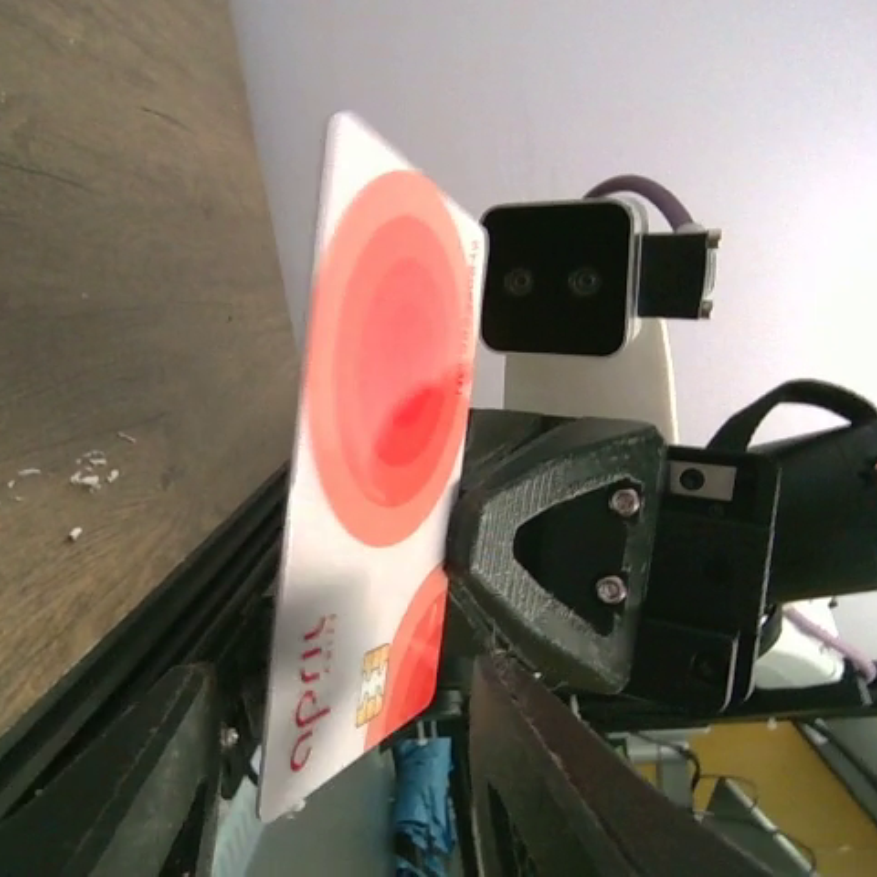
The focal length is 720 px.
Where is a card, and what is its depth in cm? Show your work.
Location: (401, 251)
Endpoints: (344, 767), (410, 164)
Size in pixels = sqrt((410 - 344)^2 + (767 - 164)^2) = 607 px
Physical size ≈ 8.6 cm
Depth = focal length * physical size / size in pixels = 720 * 8.6 / 607 = 10.2 cm
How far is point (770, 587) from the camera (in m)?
0.240
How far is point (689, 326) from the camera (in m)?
0.653
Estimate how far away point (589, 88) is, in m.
0.628
